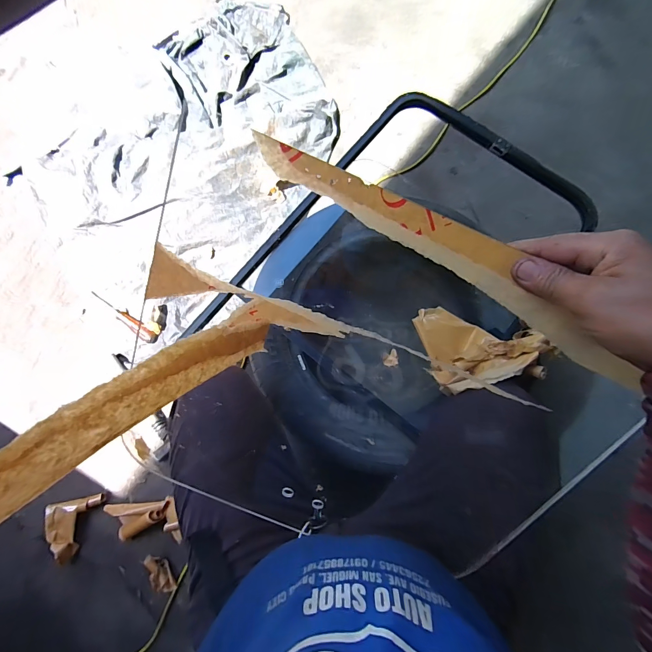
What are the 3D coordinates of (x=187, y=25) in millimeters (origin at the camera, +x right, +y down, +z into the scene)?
(-402, -864, 1024)

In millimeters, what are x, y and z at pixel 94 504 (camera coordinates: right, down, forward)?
(-491, 378, 715)

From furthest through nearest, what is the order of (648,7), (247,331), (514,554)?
(648,7) > (514,554) > (247,331)

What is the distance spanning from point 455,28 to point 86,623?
1731mm

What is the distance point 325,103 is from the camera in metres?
0.965

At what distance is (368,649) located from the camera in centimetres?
23.4

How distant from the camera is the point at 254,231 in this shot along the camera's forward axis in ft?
2.796

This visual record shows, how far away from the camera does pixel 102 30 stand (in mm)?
1012

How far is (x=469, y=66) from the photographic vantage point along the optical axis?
102.6 centimetres

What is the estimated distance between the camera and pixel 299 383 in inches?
25.28

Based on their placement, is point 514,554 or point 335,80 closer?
point 514,554

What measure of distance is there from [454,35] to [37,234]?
1.253 m

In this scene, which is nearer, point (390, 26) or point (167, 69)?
point (167, 69)

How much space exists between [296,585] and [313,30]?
131.6 centimetres

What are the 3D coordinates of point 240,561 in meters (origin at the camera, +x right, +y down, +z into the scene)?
(-0.103, 0.280, 0.410)

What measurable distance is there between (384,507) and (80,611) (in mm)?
699

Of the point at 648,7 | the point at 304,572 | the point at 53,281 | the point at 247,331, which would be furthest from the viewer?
the point at 648,7

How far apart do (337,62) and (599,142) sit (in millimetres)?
731

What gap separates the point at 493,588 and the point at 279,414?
384 mm

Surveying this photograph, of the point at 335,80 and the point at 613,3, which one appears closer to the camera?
the point at 335,80

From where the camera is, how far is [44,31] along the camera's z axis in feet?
3.354

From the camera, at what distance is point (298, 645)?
238 mm

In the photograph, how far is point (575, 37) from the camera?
3.574 ft
